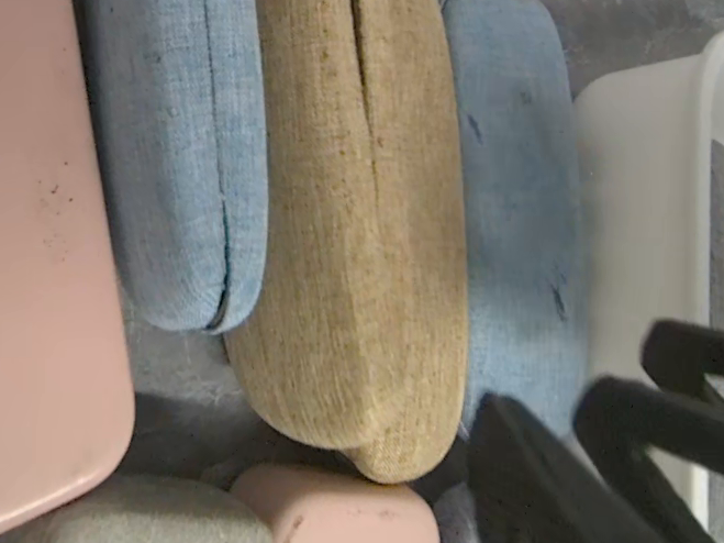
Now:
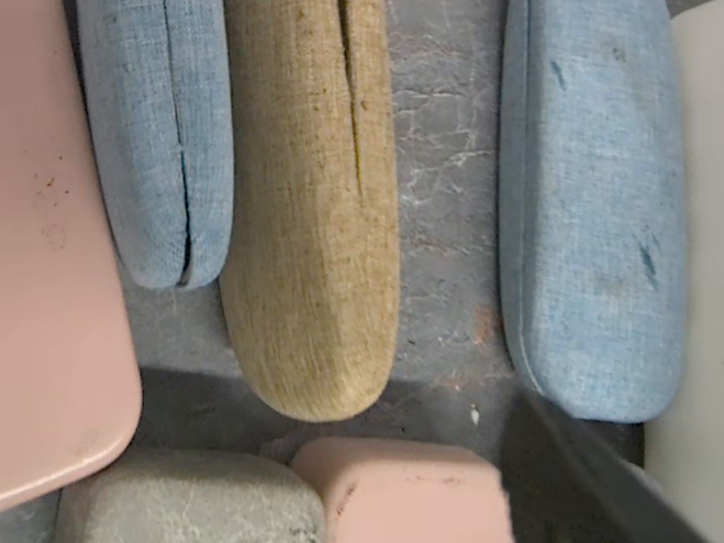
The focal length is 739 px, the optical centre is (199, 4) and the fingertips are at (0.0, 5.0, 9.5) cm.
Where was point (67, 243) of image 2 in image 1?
[69, 255]
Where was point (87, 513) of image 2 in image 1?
out of view
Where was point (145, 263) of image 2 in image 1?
[177, 311]
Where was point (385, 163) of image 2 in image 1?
[397, 198]
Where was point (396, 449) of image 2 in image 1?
[338, 480]
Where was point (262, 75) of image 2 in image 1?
[281, 114]
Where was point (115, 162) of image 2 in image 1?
[151, 206]
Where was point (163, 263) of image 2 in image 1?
[196, 312]
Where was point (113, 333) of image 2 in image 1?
[111, 353]
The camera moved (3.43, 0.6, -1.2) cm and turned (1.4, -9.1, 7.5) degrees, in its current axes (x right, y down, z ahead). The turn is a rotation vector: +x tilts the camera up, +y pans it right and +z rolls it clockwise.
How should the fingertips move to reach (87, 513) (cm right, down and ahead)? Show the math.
Match in image 1: out of view, so can't triangulate
Depth ≈ 17.7 cm
Right of the camera ≈ -2.7 cm
Down from the camera ≈ 11.4 cm
Offset = (right, down, depth) - fingertips = (-2.7, 11.4, 17.7) - (0.0, 5.0, 9.5) = (-2.7, 6.4, 8.2) cm
Between the fingers? no
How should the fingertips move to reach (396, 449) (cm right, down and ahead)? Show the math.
Match in image 1: (338, 480)
Lens distortion: small
Corrected for the turn = (338, 480) rotated by (-1.4, 9.1, -7.5) degrees = (535, 500)
Shift in x = 535 - 396 = 139 px
Pixels from centre = 535 - 199 = 336 px
Depth = (focal length · move right - pixels from centre · move ahead) / shift = (739 · 3.43 - 336 · (-1.2)) / 139 = (2534.77 - (-403.2)) / 139 = 2937.97 / 139 = 21.1 cm
Right of the camera ≈ 5.6 cm
Down from the camera ≈ 11.9 cm
Offset = (right, down, depth) - fingertips = (5.6, 11.9, 21.1) - (0.0, 5.0, 9.5) = (5.6, 6.9, 11.6) cm
Between the fingers? no
